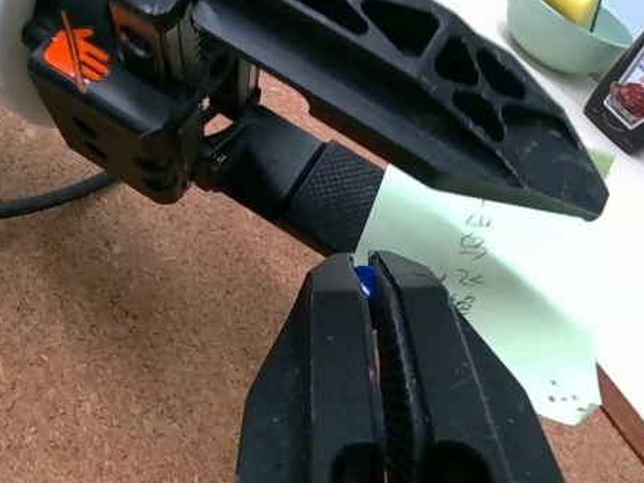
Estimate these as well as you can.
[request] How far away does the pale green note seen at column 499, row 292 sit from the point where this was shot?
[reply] approx. 11.3 cm
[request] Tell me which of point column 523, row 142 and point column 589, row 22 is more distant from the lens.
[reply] point column 589, row 22
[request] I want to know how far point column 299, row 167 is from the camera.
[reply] approx. 14.9 cm
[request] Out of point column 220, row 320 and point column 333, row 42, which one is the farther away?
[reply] point column 220, row 320
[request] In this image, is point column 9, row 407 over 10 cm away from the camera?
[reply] yep
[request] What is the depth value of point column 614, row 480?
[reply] approx. 25.8 cm
